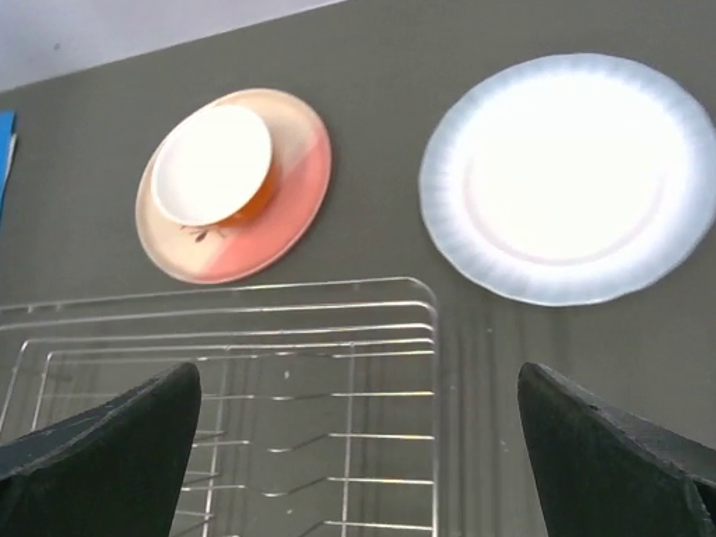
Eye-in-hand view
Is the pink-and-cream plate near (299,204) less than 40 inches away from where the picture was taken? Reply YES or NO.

YES

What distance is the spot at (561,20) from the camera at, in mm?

Roughly 499 millimetres

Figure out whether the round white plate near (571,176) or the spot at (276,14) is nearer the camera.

The round white plate near (571,176)

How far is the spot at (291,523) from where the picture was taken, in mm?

Roughly 403 millimetres

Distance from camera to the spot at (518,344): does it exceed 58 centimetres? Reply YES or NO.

NO

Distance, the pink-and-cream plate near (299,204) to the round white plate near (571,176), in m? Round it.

Roughly 0.23 metres

